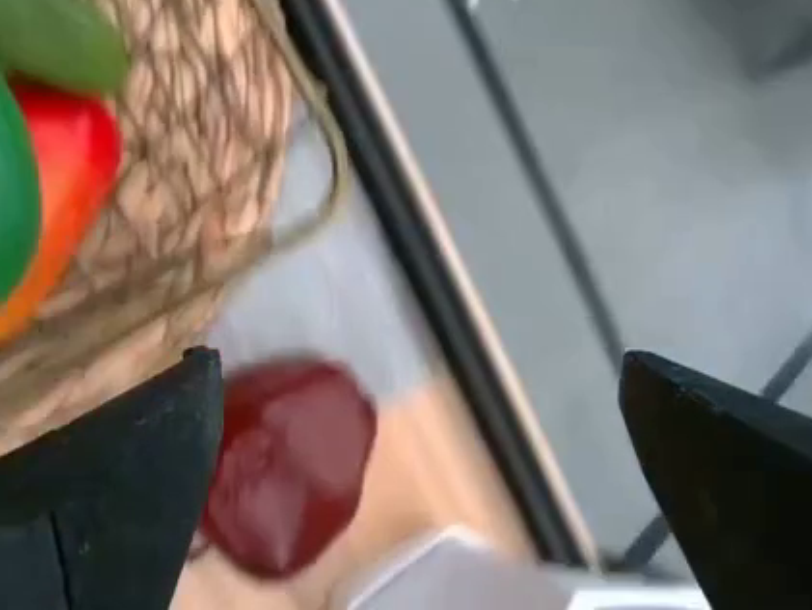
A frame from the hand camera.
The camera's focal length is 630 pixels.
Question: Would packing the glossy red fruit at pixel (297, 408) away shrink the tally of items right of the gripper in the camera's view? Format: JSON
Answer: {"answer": "no"}

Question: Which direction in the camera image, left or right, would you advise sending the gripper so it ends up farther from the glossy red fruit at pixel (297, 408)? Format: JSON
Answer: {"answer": "right"}

